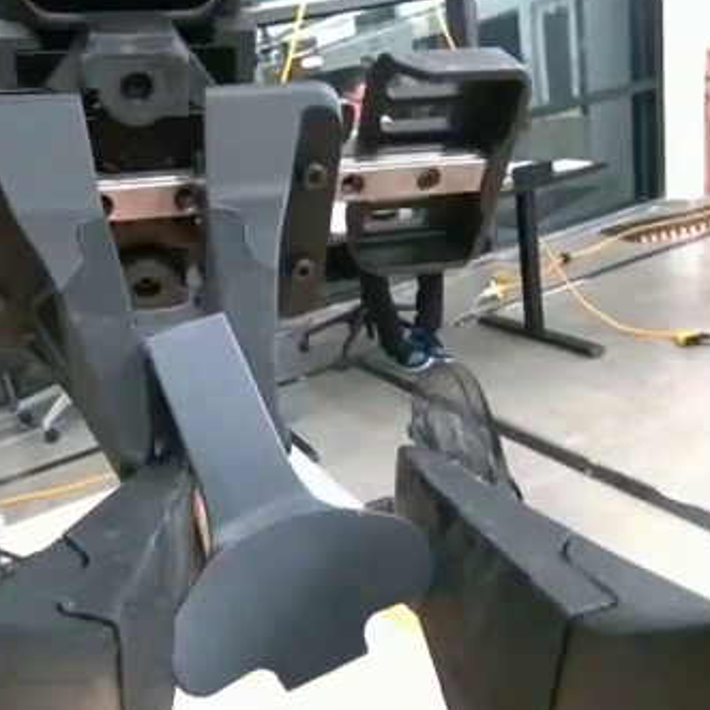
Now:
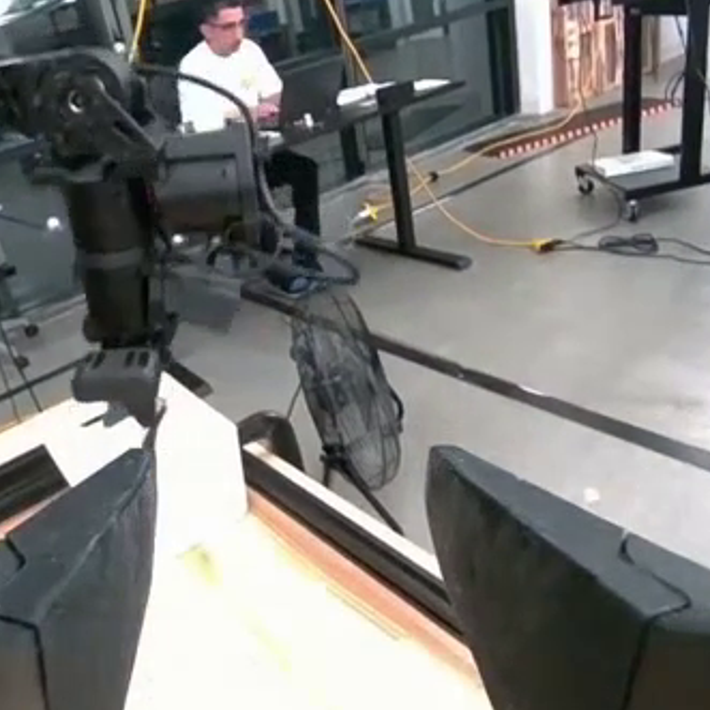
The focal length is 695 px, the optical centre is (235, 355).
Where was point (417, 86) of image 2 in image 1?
[556, 166]
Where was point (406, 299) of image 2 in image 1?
[532, 384]
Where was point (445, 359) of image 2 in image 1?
[572, 452]
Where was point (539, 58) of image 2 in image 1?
[690, 143]
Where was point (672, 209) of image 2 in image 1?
out of view
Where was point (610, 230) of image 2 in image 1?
out of view
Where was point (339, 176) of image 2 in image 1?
hidden
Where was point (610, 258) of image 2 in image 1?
out of view
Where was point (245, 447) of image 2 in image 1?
hidden
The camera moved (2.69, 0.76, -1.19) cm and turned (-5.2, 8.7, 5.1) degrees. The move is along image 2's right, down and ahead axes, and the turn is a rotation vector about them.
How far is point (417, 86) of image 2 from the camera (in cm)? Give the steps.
Match in image 1: (556, 166)
Lens distortion: small
With the camera's turn undone = (556, 166) rotated by (5.2, -8.7, -5.1) degrees = (423, 86)
Parallax in x = 423 - 417 = 6 px, too small to triangulate
Depth ≈ 290.1 cm
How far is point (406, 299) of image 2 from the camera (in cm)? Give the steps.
Match in image 1: (532, 384)
Lens distortion: small
With the camera's turn undone = (532, 384) rotated by (5.2, -8.7, -5.1) degrees = (413, 300)
Parallax in x = 413 - 406 = 7 px, too small to triangulate
Depth ≈ 304.6 cm
